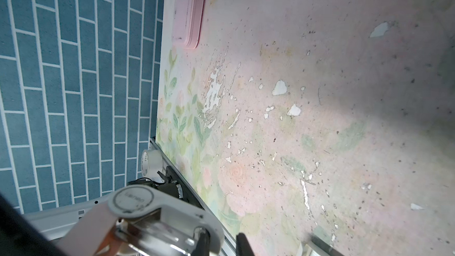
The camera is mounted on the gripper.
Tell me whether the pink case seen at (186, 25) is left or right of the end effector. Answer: Left.
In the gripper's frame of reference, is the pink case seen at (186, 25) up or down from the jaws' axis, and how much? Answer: 12.8 cm up.
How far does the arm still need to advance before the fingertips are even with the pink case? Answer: 36.3 cm.
